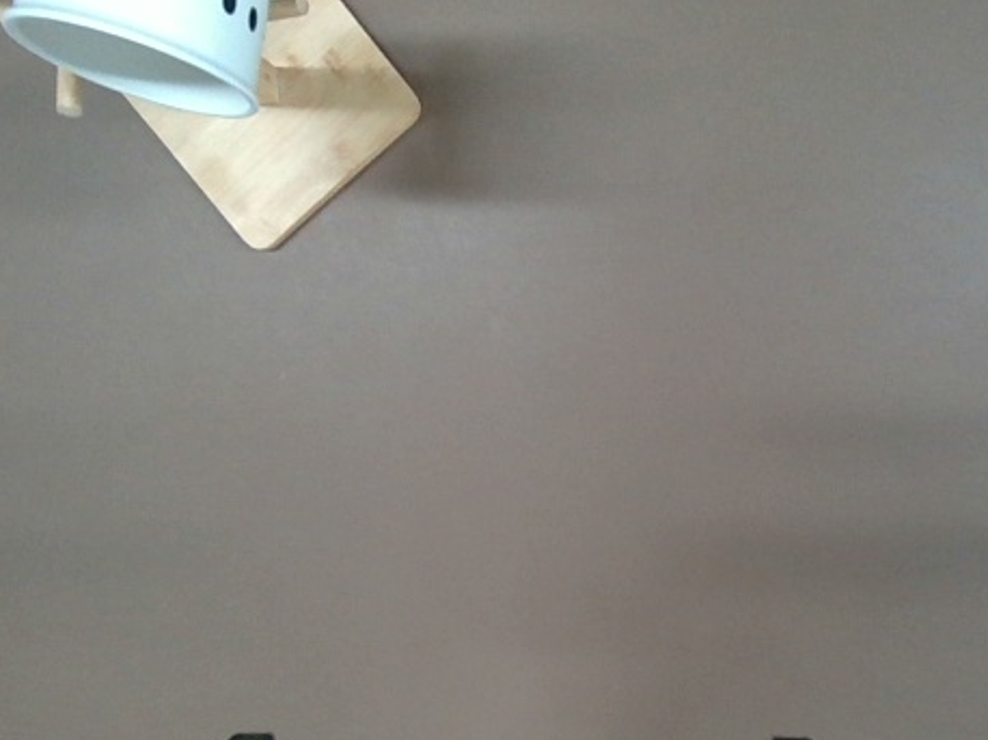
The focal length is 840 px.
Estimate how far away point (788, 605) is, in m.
0.63
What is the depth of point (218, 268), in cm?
61.3
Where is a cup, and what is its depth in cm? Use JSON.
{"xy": [149, 14], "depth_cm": 30.8}
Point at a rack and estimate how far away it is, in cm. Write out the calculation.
Location: (300, 145)
Edges: (188, 175), (359, 24)
Span in pixels = √((359 - 188)² + (175 - 24)²) = 228 px
True span ≈ 16.2 cm
Depth = focal length · true span / span in pixels = 840 · 16.2 / 228 = 59.7 cm
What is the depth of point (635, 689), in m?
0.65
